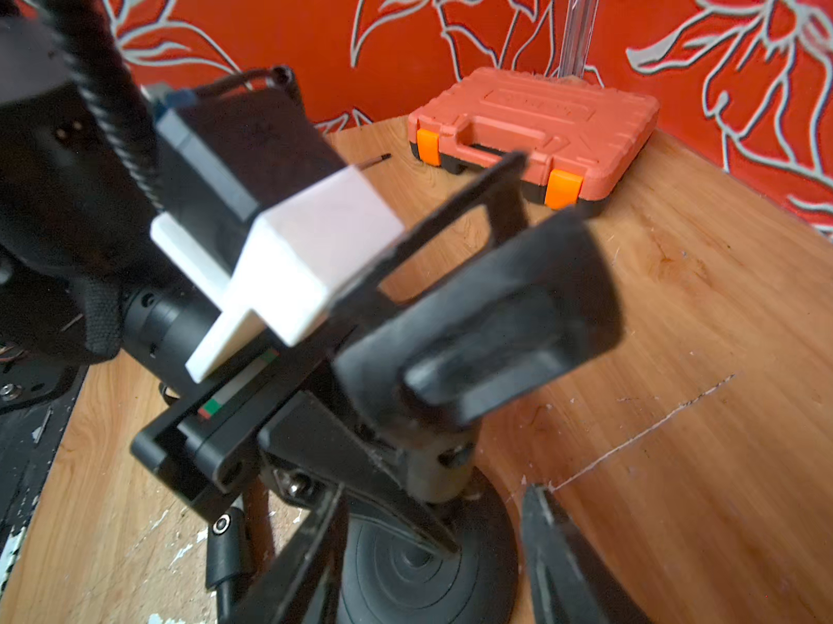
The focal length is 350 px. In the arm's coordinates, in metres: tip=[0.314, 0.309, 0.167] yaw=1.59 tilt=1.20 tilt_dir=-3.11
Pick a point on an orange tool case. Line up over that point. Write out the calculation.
Orange tool case: at (580, 128)
Going straight down, the gripper lands at: (450, 574)
Gap right in the picture ≈ 0.160 m
Gap up in the picture ≈ 0.387 m
Picture right, in the arm's axes = (cos(yaw), sin(yaw)) = (cos(1.59), sin(1.59)) = (-0.019, 1.000)
Picture up, in the arm's axes = (-sin(yaw), cos(yaw)) = (-1.000, -0.019)
Move = gap right × picture right + gap up × picture up = 0.160 × (-0.019, 1.000) + 0.387 × (-1.000, -0.019) = (-0.390, 0.153) m
Target = tip + move = (0.314, 0.309) + (-0.390, 0.153) = (-0.076, 0.462) m
Length of the move = √((-0.390)² + 0.153²) = 0.419 m
Lined up before moving (within 0.02 m)? 0.419 ≥ 0.02, so no
